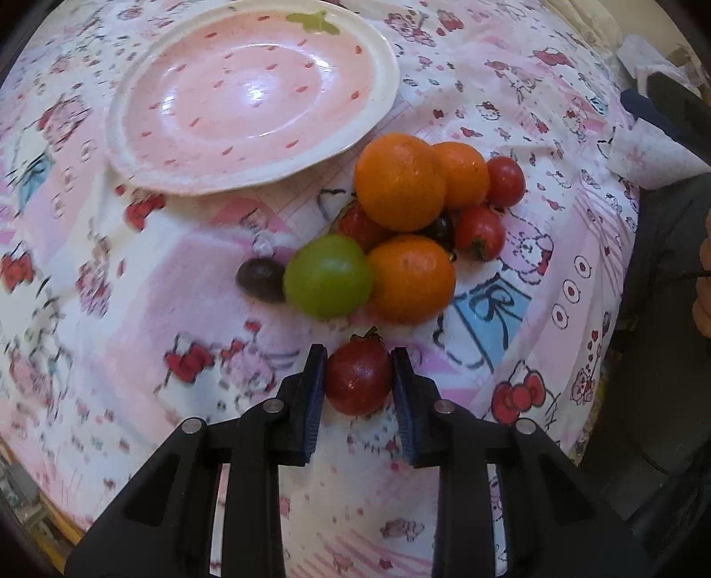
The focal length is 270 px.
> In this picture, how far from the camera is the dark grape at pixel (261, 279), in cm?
~11.9 cm
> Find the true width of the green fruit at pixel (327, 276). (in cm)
~3.3 cm
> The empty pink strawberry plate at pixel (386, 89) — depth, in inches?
~5.3 in
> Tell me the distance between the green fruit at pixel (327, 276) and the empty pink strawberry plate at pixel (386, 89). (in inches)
~4.9 in
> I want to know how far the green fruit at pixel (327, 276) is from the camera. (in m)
~0.093 m
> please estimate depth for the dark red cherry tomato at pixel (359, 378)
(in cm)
~9.8 cm
